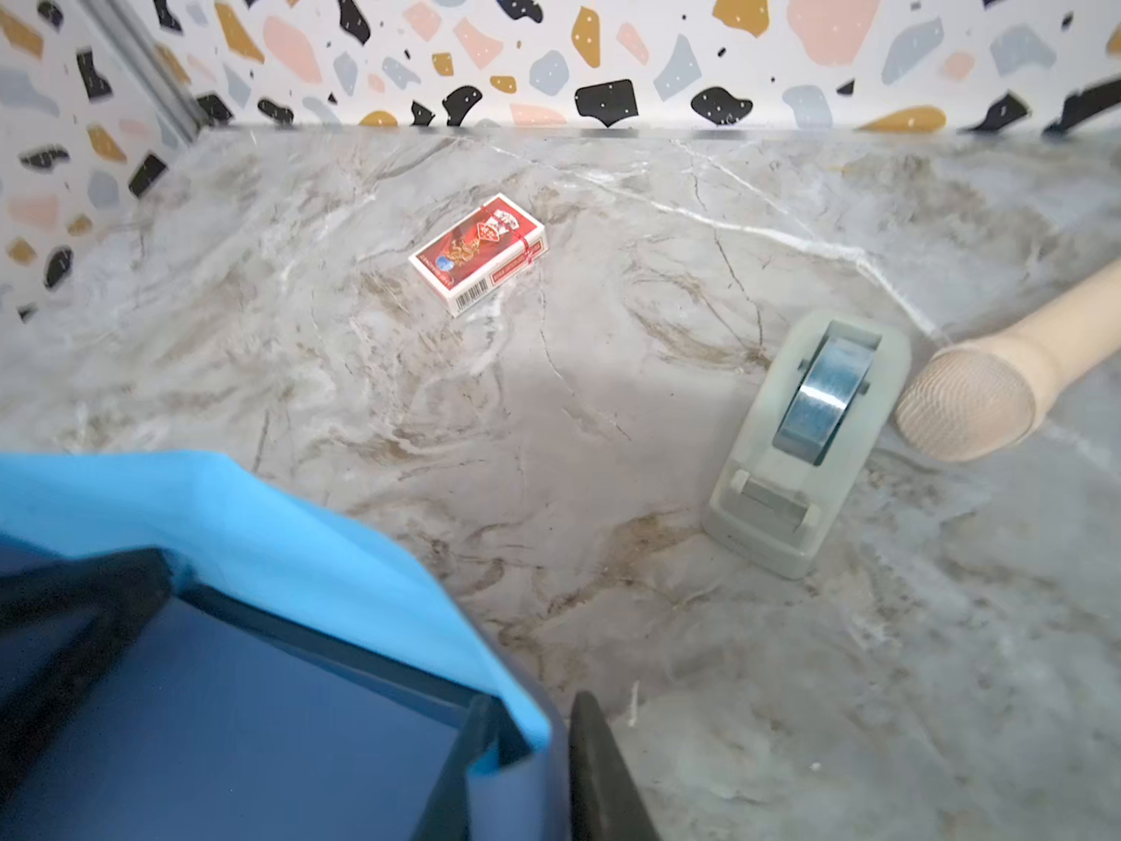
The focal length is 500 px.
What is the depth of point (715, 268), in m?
0.335
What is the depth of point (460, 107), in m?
0.503
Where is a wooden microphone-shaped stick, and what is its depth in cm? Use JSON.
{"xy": [1031, 343], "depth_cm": 22.1}
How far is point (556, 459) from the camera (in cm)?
29.0
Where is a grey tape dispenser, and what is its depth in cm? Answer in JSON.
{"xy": [810, 435], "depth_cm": 22.0}
